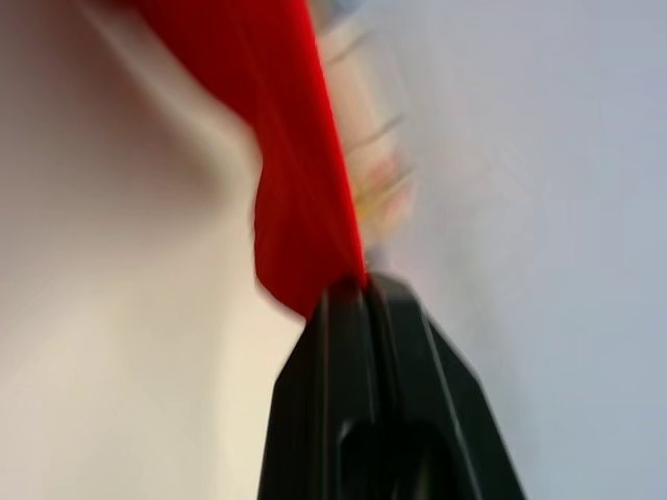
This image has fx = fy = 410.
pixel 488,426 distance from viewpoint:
6.1 cm
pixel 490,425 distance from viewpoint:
6.1 cm
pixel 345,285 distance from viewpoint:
8.1 cm
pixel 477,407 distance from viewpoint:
6.2 cm
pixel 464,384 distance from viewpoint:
6.4 cm
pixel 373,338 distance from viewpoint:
7.1 cm
